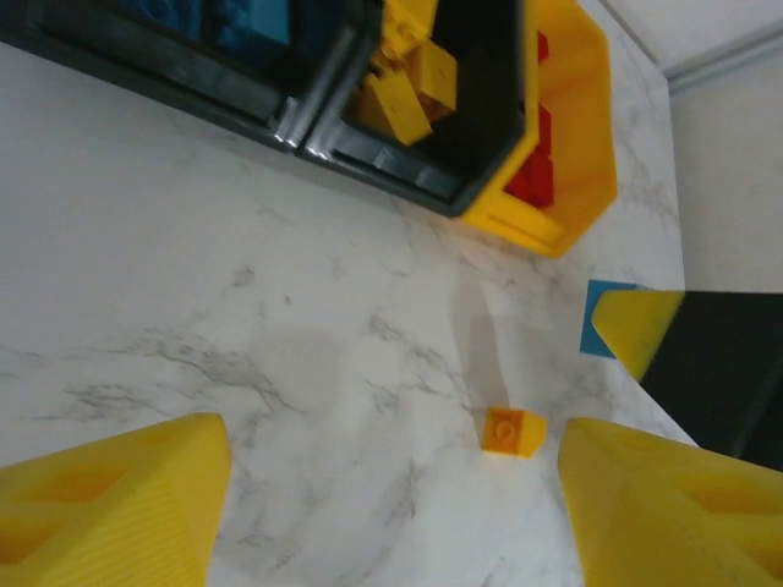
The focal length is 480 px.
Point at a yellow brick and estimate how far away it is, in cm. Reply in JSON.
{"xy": [389, 109], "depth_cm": 27.0}
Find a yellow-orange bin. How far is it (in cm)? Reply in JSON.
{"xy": [569, 84], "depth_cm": 39.1}
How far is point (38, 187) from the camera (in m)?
0.18
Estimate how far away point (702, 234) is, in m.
0.70
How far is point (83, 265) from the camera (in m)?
0.19
